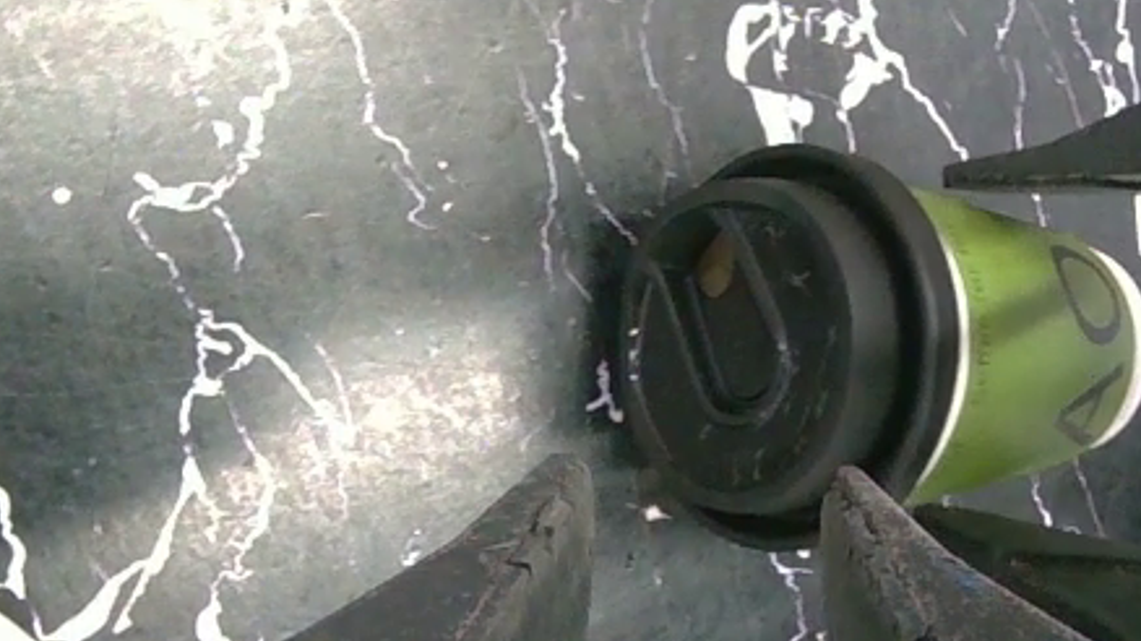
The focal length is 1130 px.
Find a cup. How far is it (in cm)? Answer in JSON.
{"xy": [873, 329], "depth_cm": 21.8}
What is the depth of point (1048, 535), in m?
0.279
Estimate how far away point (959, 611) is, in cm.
9.2
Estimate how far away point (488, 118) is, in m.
0.255
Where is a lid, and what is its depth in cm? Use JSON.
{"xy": [759, 329], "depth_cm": 23.1}
